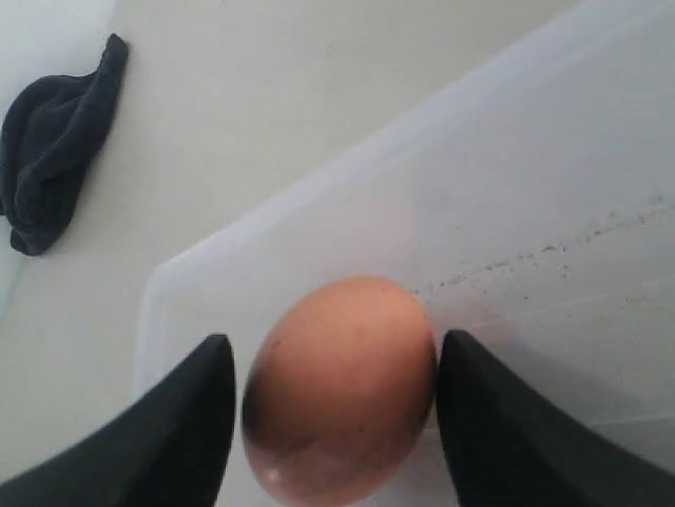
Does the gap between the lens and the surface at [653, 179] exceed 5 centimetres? yes
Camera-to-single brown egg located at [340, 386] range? 9.9 centimetres
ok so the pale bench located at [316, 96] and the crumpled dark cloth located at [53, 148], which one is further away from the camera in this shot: the crumpled dark cloth
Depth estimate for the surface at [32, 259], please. 50.1 centimetres
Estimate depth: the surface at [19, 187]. 40.9 centimetres
